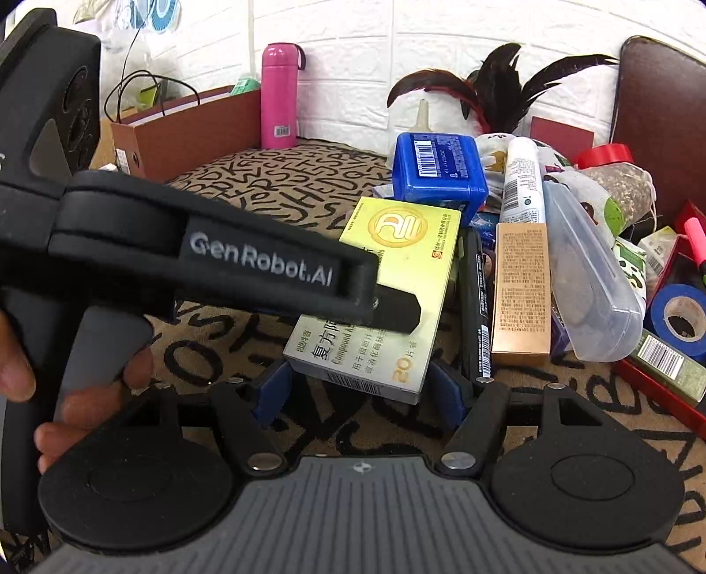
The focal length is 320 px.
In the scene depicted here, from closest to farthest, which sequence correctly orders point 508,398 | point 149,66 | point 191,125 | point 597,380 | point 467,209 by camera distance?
point 508,398 → point 597,380 → point 467,209 → point 191,125 → point 149,66

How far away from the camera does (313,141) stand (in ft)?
1.82

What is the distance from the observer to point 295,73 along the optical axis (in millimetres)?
469

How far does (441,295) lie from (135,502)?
0.14m

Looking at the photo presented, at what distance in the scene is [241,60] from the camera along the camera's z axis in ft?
1.81

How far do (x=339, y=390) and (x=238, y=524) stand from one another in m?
0.12

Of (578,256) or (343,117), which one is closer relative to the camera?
(578,256)

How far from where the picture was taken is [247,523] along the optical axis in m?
0.04

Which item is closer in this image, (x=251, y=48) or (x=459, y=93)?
(x=459, y=93)

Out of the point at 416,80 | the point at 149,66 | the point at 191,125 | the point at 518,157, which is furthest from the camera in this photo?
the point at 149,66

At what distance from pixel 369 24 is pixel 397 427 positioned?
0.53 metres

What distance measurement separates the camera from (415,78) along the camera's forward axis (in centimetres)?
29.7

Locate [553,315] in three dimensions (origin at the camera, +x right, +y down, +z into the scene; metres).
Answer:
(0.112, 0.017, 0.170)

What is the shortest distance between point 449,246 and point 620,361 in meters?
0.13

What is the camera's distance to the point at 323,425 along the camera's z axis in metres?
0.14

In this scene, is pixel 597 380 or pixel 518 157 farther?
pixel 518 157

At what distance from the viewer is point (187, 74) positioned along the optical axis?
26.33 inches

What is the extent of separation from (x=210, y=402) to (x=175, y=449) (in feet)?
0.09

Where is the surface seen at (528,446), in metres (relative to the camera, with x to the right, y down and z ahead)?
(0.034, 0.033, 0.056)

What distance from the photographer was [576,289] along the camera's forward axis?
0.504 feet

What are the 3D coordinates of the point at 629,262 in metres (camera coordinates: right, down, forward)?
(0.192, -0.017, 0.180)

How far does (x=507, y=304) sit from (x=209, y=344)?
0.541 feet

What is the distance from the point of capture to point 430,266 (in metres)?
0.17
